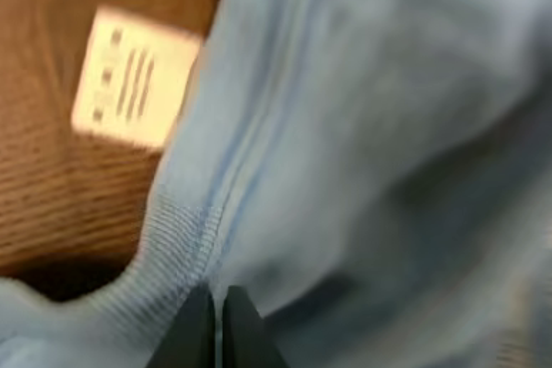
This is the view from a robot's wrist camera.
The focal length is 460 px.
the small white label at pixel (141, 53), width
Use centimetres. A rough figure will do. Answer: About 2 centimetres.
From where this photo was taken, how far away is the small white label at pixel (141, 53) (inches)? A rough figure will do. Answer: About 4 inches.
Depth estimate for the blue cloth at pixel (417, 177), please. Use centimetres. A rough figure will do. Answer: About 12 centimetres.
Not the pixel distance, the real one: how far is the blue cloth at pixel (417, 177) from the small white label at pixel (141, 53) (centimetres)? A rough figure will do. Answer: About 8 centimetres.
